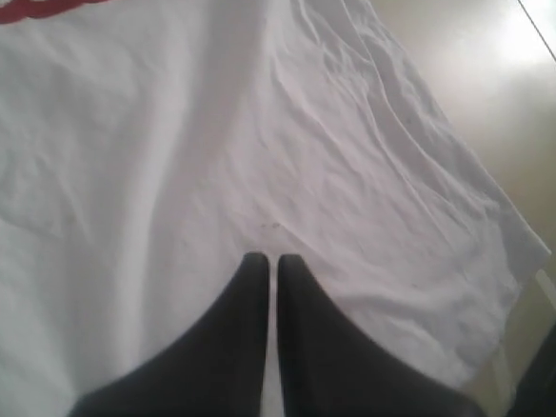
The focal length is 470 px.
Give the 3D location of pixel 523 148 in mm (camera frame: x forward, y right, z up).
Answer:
(505, 265, 65)

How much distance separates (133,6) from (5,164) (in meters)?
0.136

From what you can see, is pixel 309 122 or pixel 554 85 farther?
pixel 554 85

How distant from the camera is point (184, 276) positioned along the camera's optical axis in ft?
0.924

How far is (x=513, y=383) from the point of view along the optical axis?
39.6 cm

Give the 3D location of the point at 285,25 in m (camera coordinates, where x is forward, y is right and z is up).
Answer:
(0.377, 0.006, 0.150)

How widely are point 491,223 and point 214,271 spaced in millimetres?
284

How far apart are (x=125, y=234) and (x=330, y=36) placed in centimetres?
24.9

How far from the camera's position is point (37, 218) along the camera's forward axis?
9.96 inches

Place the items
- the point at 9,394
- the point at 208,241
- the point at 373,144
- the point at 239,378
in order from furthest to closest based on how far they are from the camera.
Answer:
the point at 373,144 → the point at 208,241 → the point at 9,394 → the point at 239,378

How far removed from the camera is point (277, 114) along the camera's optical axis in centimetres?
34.3

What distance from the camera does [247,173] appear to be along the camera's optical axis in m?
0.319

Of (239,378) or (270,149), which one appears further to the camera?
(270,149)

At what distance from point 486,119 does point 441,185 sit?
122mm

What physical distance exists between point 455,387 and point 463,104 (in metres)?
0.273

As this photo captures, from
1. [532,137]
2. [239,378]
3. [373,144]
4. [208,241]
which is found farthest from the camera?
[532,137]

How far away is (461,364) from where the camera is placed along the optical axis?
37.1 centimetres

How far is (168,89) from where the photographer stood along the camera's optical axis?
0.304 meters

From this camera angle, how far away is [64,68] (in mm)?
278

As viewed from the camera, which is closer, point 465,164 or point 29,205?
point 29,205

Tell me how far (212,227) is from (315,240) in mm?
77

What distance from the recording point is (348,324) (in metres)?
0.083

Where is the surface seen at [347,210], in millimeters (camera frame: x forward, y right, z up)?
(355, 52, -2)
